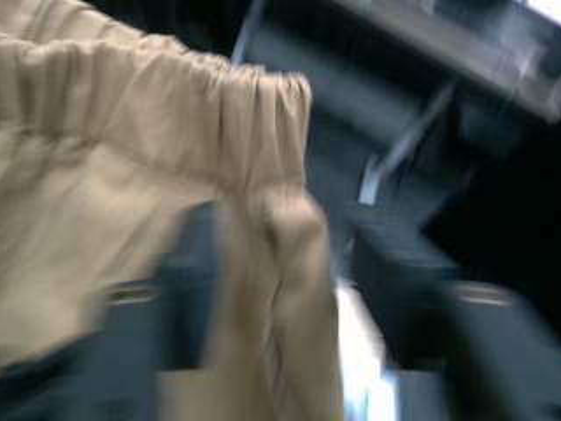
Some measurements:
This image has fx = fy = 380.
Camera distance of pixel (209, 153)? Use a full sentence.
The camera sees pixel (209, 153) at a depth of 12.6 cm.
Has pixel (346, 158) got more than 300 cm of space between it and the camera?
No
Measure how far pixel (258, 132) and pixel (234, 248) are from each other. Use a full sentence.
The distance separating pixel (258, 132) and pixel (234, 248) is roughly 3.7 cm.
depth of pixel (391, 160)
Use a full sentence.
The camera's distance to pixel (391, 160) comes out to 161.9 cm.
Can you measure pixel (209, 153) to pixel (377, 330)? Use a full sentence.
Pixel (209, 153) and pixel (377, 330) sit about 7.7 cm from each other.
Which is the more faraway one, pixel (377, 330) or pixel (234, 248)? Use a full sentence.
Given pixel (377, 330) and pixel (234, 248), the farther one from the lens is pixel (234, 248).
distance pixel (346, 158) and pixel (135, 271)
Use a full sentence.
The segment joining pixel (346, 158) and pixel (135, 271) has a length of 164.4 cm.
